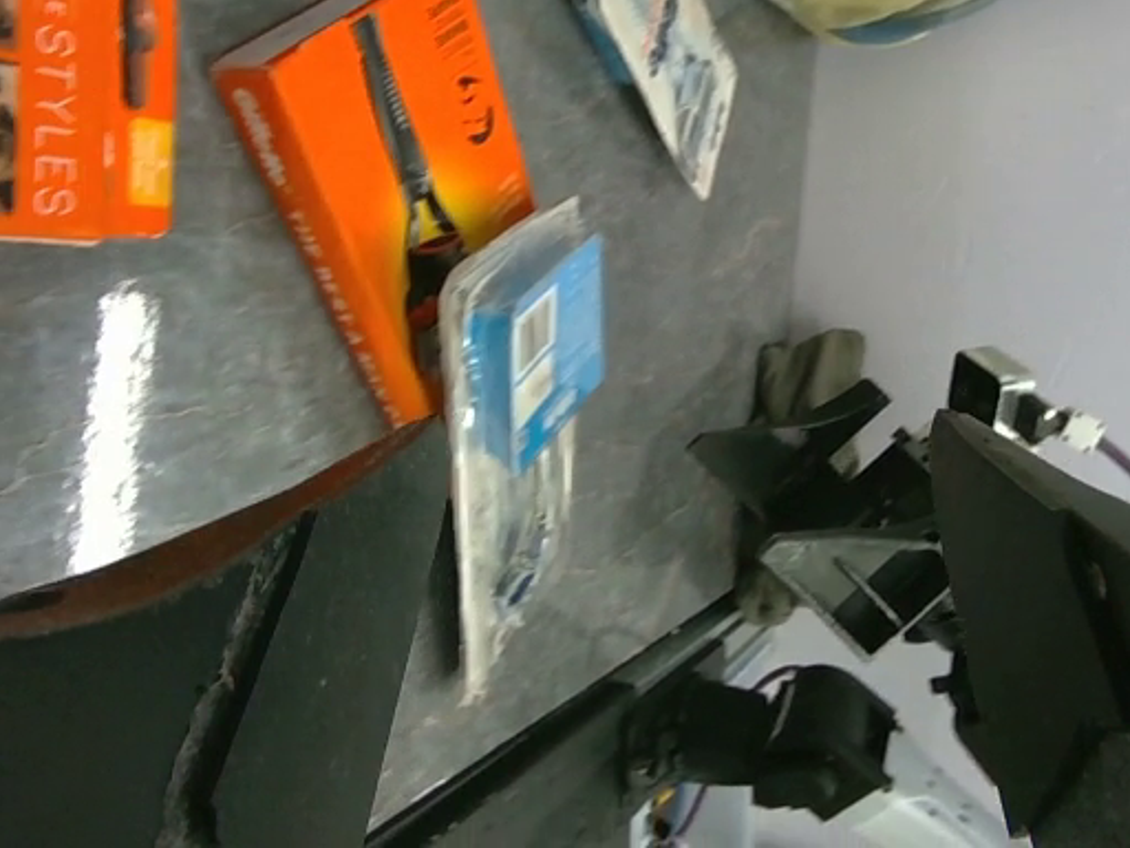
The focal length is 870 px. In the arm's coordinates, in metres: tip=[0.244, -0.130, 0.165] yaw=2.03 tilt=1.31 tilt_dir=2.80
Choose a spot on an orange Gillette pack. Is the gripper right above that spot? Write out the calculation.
Orange Gillette pack: at (367, 107)
Going straight down, the gripper lands at: (68, 368)
Offset right in the image ~ 0.081 m
Offset up in the image ~ 0.067 m
Image right, in the arm's axes = (cos(yaw), sin(yaw)) = (cos(2.03), sin(2.03)) = (-0.443, 0.896)
Image up, in the arm's axes = (-sin(yaw), cos(yaw)) = (-0.896, -0.443)
Move = offset right * image right + offset up * image up = 0.081 * (-0.443, 0.896) + 0.067 * (-0.896, -0.443) = (-0.096, 0.043) m
Goal = tip + move = (0.244, -0.130) + (-0.096, 0.043) = (0.148, -0.087) m
Length of the move = sqrt((-0.096)**2 + 0.043**2) = 0.105 m
Lined up (within 0.02 m)? 0.105 >= 0.02, so no
